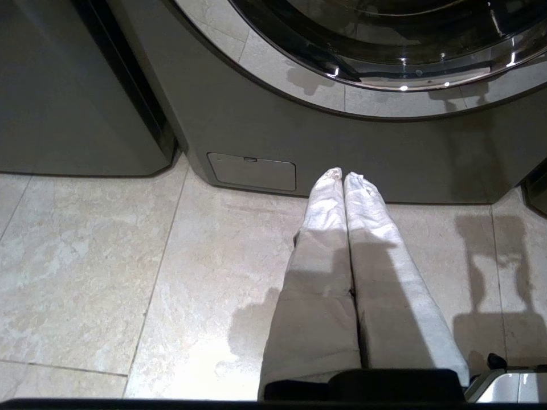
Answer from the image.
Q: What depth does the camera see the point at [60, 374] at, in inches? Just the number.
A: 27
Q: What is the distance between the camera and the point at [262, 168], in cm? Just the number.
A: 70
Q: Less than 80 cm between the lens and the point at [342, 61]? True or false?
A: true
